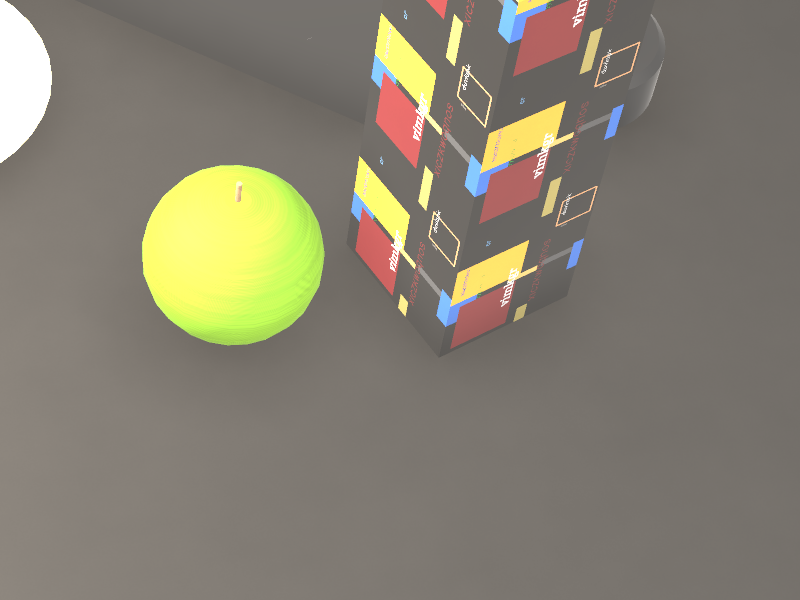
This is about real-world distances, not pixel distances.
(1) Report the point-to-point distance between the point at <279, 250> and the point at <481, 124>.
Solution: Roughly 10.9 cm in a straight line.
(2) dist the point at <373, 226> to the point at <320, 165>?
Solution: My estimate is 7.2 cm.
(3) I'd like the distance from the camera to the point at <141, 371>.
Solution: Close to 83.5 cm.
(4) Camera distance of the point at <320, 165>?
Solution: It's 92.0 cm away.
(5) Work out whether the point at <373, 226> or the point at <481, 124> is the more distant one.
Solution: That would be the point at <373, 226>.
